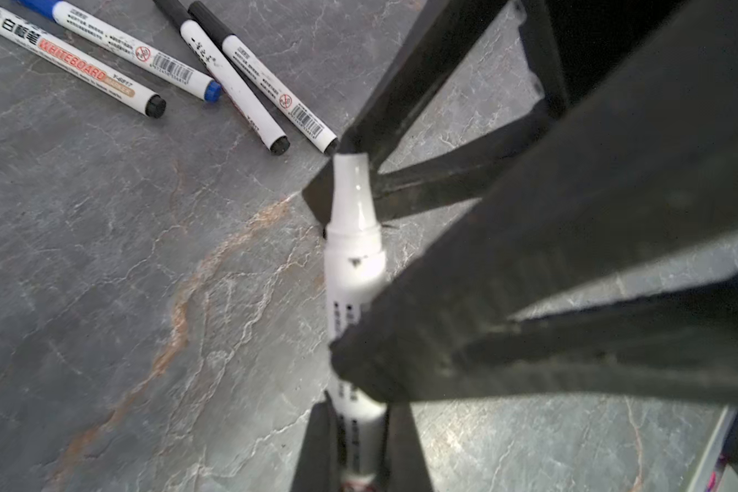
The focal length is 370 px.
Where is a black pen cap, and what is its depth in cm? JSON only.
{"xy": [218, 31], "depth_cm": 25.5}
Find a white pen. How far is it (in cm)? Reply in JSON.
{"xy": [42, 1], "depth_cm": 22.5}
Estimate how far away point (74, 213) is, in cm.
20.1
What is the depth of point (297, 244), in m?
0.232
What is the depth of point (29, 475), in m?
0.162
